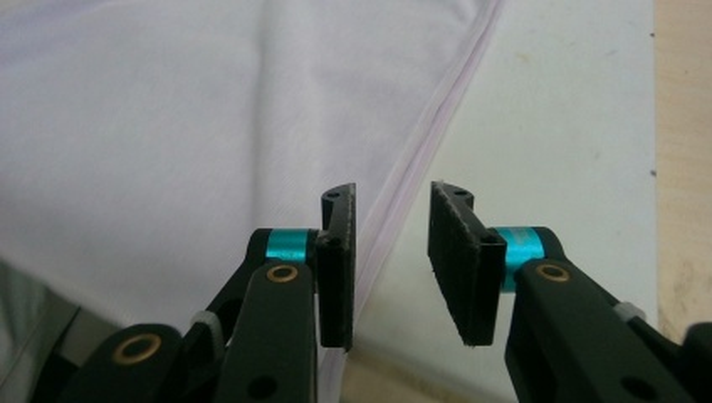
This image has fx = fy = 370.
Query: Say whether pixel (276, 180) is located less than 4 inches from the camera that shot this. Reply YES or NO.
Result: NO.
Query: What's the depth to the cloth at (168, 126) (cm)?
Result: 20.6 centimetres.
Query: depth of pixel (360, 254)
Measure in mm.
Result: 152 millimetres.
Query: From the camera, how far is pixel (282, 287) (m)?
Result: 0.065 metres.
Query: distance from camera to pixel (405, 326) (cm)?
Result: 13.2 centimetres.
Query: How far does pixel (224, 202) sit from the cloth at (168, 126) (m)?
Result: 0.071 metres.
